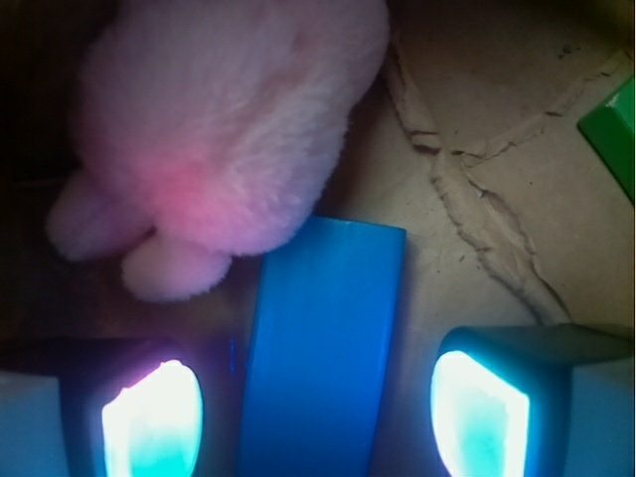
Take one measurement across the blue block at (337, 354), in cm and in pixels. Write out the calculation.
Actual size ≈ 3.6 cm
Edge pixels: (253, 341), (385, 362)
Apparent size = √((385 − 253)² + (362 − 341)²) = 134 px
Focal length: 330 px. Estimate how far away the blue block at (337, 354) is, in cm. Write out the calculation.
Depth = focal length × actual size ÷ apparent size = 330 × 3.6 ÷ 134 = 8.9 cm
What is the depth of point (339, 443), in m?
0.088
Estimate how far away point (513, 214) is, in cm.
9.4
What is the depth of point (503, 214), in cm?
9.4
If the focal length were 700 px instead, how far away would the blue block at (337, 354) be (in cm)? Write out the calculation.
Depth = focal length × actual size ÷ apparent size = 700 × 3.6 ÷ 134 = 18.8 cm
